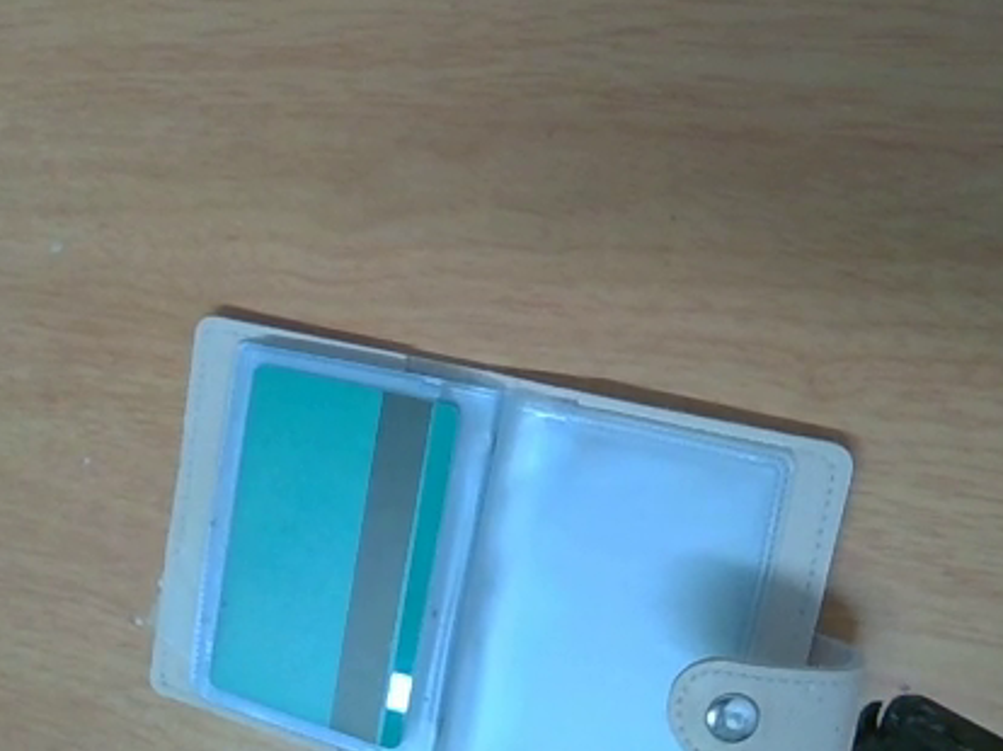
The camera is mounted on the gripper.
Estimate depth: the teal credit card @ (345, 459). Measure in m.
Depth: 0.229m.
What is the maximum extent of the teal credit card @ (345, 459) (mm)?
That's around 86mm.
